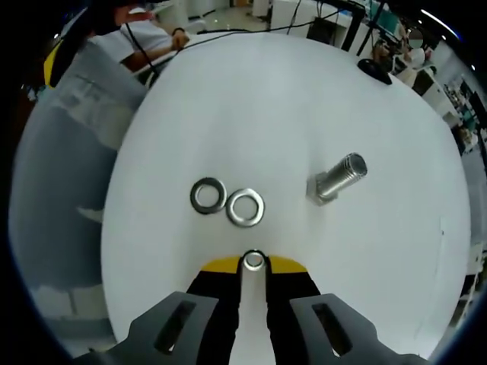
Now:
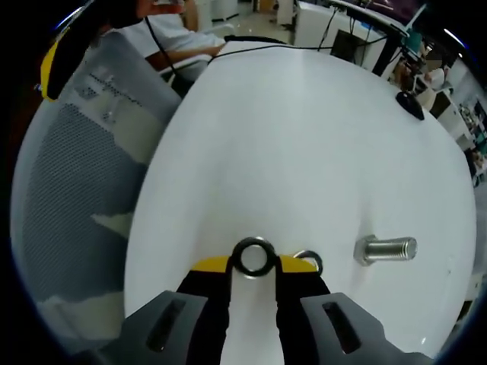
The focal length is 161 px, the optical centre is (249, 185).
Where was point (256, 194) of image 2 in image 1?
[204, 144]
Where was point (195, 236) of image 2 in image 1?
[156, 185]
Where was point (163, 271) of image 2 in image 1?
[131, 221]
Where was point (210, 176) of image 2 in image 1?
[169, 137]
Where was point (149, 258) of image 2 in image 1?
[121, 212]
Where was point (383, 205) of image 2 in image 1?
[337, 149]
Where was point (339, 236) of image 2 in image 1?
[286, 174]
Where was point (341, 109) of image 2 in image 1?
[290, 74]
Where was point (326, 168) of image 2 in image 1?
[269, 118]
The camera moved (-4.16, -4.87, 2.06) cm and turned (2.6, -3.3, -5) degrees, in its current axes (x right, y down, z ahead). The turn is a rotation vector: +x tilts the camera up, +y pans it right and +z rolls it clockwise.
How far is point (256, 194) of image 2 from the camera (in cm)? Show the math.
In image 1: (204, 144)
Lens distortion: small
With the camera's turn undone = (204, 144) rotated by (-2.6, 3.3, 5) degrees = (218, 149)
Shift in y = 149 - 194 = -45 px
Pixels from centre = 149 - 185 = -36 px
Depth = (focal length * move down - pixels from centre * move ahead) / shift = (161 * (-4.87) - (-36) * 2.06) / (-45) = (-784.07 - (-74.16)) / (-45) = -709.91 / (-45) = 15.8 cm
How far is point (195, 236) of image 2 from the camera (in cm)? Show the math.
In image 1: (156, 185)
Lens distortion: too large to triangulate
Depth by eye: about 13.7 cm
